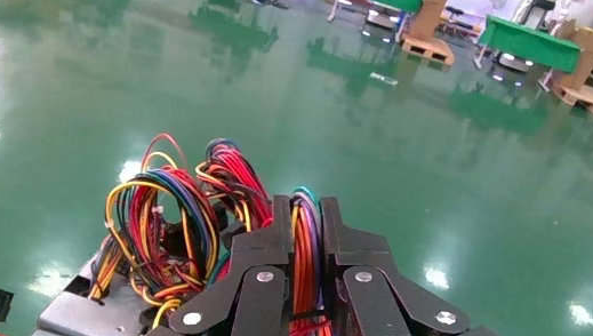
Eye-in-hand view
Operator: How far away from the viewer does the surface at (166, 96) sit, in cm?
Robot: The depth is 257.6 centimeters.
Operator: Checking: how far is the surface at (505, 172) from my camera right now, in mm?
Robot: About 2982 millimeters from the camera.
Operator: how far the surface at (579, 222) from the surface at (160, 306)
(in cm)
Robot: It's about 287.1 centimeters.
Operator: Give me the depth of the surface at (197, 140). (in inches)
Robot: Its depth is about 90.3 inches.
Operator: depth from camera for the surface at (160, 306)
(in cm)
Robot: The camera is 31.7 centimeters from the surface at (160, 306).
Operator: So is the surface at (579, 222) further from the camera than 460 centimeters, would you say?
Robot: No.
